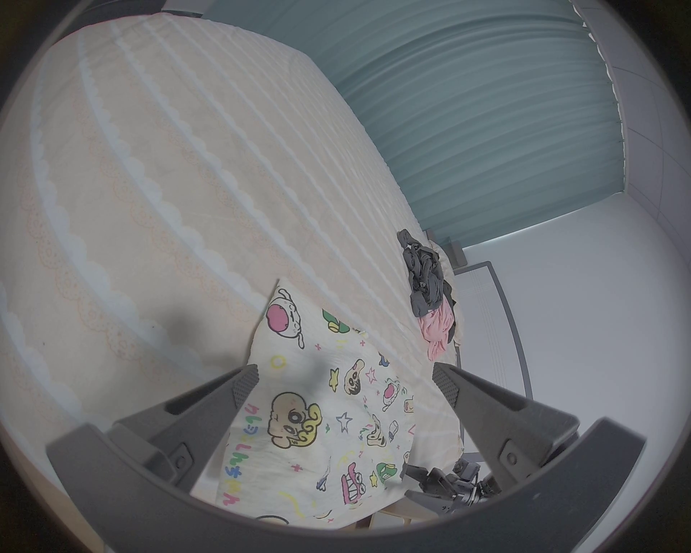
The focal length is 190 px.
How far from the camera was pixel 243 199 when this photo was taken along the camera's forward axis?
0.596 ft

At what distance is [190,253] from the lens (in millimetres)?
126

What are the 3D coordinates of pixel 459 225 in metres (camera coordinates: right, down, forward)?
(1.093, -0.481, 1.564)

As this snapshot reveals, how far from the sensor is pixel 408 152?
1203mm

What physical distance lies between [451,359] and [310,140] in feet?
3.956

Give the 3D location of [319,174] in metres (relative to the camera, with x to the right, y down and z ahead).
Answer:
(-0.047, -0.196, 0.330)

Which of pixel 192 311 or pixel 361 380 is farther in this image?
pixel 361 380

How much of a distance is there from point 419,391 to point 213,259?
529 mm

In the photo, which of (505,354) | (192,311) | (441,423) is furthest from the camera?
(505,354)

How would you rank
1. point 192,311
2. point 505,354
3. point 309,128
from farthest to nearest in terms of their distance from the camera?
point 505,354, point 309,128, point 192,311

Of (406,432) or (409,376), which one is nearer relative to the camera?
(406,432)

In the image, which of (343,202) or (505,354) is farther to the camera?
(505,354)

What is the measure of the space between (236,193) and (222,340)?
0.150 metres

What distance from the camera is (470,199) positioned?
4.404 ft

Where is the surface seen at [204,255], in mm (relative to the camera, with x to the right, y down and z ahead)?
(-119, -18, 136)

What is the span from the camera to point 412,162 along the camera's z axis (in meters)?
1.254

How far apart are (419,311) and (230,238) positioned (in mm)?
540

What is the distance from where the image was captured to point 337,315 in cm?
25.8

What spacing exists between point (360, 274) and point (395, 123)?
134.5 cm

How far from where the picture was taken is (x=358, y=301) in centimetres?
31.3

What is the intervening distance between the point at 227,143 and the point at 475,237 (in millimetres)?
2058

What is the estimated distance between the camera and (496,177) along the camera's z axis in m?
1.134

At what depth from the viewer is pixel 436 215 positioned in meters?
1.546
